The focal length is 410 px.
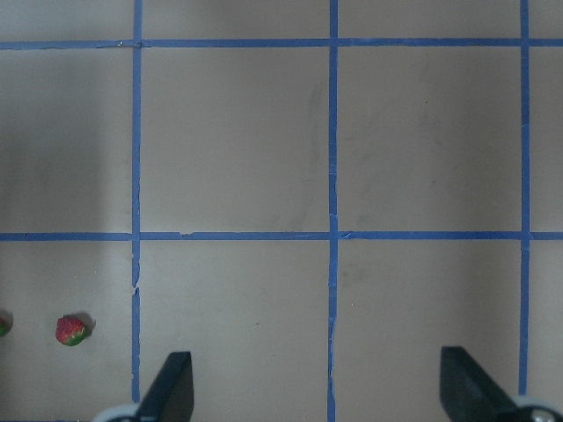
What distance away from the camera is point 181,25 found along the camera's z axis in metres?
0.50

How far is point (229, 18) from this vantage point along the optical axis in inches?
19.69

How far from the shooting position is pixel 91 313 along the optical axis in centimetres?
50.4

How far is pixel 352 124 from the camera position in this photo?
1.642 feet

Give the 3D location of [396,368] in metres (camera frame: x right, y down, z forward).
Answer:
(0.140, 0.193, 0.503)

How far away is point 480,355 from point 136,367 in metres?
0.42

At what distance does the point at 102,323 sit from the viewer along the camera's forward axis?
0.50m

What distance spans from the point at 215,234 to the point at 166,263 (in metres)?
0.07

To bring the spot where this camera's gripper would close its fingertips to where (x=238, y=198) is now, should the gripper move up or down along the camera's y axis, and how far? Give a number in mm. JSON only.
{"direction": "up", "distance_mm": 75}

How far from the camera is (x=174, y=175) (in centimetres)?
50.2

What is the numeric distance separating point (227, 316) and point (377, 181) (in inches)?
9.81

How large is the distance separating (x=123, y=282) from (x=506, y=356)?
481mm

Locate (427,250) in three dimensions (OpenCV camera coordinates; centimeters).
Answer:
(17.8, 4.7, 50.2)

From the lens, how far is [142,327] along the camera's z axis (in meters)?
0.51

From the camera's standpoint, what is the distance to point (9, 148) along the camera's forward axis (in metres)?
0.50

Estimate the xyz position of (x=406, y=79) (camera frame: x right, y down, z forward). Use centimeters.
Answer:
(15.2, -16.2, 49.9)

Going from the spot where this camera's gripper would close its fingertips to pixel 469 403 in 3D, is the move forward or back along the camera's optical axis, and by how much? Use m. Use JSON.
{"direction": "back", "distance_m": 0.038}

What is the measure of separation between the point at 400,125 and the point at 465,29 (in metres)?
0.14

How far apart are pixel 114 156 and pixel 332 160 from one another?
0.27 meters

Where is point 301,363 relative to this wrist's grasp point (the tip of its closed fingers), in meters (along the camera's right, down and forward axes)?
(0.011, 0.129, 0.343)

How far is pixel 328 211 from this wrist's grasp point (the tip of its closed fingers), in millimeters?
349

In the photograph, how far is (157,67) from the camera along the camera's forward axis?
50.1 cm
